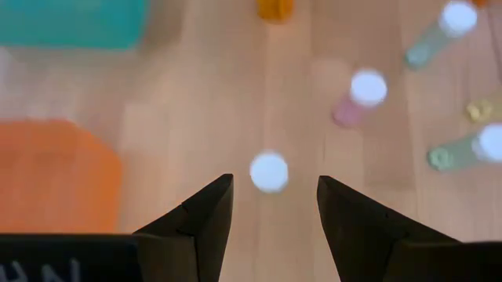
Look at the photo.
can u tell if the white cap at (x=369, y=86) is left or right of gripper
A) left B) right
B
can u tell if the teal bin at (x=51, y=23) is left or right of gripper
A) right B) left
B
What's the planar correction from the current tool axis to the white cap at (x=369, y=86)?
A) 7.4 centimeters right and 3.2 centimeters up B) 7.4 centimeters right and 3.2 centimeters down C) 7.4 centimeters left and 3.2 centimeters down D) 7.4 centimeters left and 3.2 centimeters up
A
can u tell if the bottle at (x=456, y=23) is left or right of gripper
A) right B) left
A
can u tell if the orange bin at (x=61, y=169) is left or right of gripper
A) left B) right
A
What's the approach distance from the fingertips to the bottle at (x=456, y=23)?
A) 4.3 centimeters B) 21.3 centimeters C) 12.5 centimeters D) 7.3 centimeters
C
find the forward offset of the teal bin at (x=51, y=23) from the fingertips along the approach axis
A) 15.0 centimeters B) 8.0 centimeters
A
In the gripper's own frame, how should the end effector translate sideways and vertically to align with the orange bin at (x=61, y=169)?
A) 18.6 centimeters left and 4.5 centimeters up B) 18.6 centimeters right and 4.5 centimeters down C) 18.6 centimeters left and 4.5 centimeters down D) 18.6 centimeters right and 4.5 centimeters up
C
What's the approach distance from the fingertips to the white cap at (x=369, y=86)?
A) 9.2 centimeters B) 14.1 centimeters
A
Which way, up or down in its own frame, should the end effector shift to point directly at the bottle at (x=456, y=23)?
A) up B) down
A
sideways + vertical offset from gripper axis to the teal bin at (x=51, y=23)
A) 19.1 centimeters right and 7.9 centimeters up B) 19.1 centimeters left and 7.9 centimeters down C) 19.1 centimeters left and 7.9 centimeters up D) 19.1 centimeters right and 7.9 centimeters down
C
